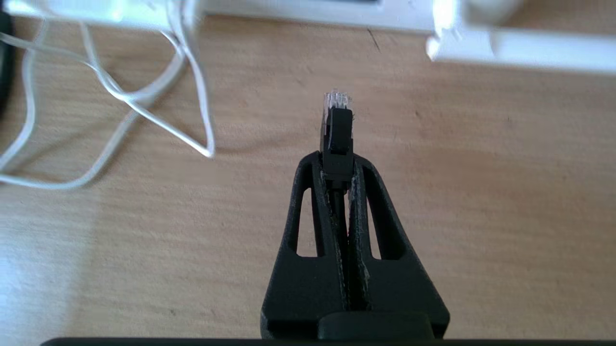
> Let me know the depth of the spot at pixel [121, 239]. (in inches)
6.3
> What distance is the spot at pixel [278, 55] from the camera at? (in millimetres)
170
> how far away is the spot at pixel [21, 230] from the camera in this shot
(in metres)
0.164
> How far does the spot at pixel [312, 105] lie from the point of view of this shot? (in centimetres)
16.5
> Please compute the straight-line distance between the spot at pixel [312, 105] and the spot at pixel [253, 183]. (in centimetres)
5.1
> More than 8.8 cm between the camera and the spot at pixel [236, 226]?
yep
